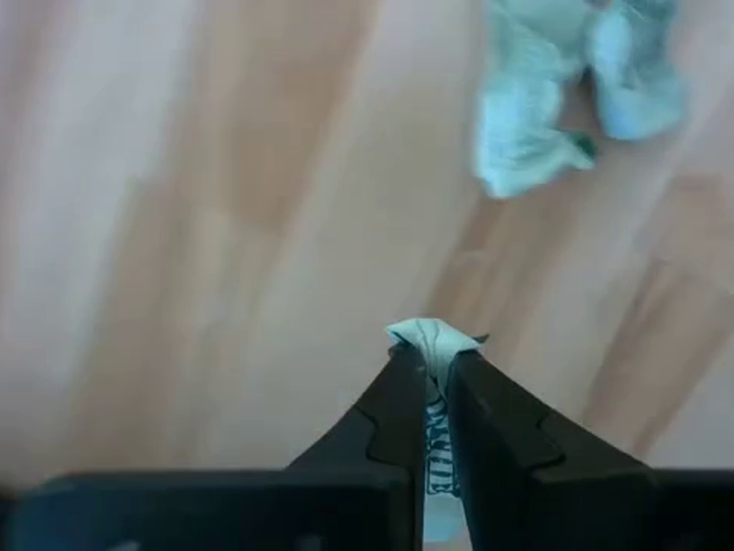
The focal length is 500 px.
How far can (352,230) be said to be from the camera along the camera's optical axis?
0.448ft

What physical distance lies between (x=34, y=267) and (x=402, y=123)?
109 mm

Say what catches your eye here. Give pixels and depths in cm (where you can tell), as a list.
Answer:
- loose pale packet (569, 84)
- small pale green wrinkly packet (431, 351): 10.1 cm

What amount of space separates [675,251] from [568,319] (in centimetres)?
3.5

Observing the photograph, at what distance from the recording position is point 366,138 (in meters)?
0.129

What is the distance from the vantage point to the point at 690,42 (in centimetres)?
12.1

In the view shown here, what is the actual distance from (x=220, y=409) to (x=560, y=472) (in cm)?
12.0

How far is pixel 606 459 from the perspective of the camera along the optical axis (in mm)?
59

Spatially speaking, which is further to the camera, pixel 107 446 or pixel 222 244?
pixel 107 446

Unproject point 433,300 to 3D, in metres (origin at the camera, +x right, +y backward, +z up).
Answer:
(0.019, -0.142, -0.007)

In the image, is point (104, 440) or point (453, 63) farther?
point (104, 440)

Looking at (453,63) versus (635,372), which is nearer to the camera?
(453,63)

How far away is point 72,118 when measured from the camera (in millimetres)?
129

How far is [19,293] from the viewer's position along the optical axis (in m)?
0.144

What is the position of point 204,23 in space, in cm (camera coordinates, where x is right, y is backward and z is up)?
(-3.9, -12.2, 6.1)

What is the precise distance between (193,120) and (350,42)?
45 millimetres

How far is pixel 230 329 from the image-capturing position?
5.75 inches

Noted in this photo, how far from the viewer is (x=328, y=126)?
0.129 meters
